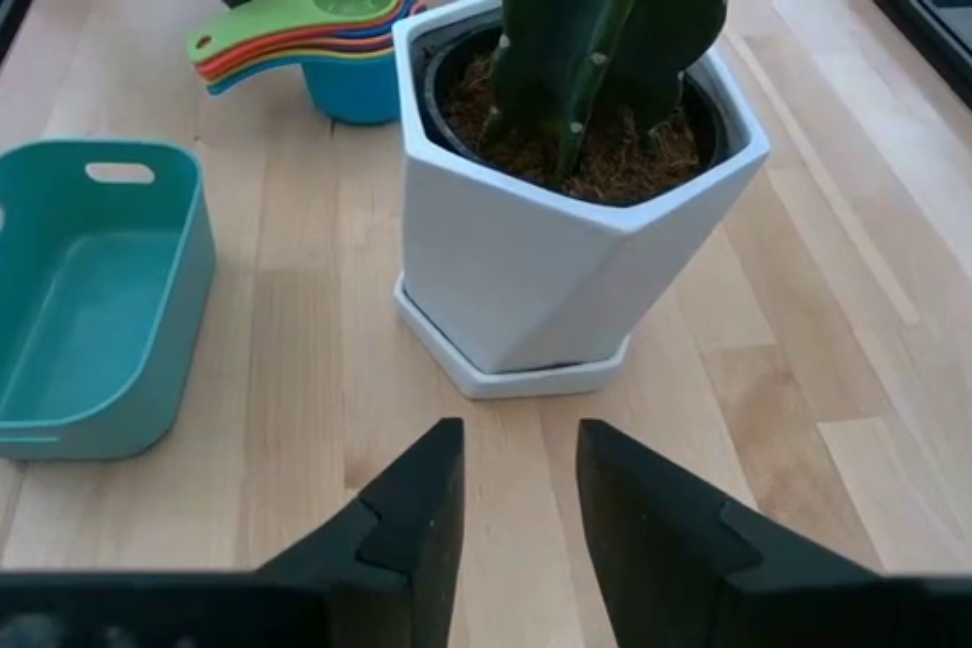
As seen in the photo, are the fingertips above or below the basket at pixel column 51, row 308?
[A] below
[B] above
A
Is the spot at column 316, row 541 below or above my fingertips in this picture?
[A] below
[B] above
A
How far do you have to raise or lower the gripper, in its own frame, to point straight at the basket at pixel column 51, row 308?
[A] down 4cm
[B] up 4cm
A
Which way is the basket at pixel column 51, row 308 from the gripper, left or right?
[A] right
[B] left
B
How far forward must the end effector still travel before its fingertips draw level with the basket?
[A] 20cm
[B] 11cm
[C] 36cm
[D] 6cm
A
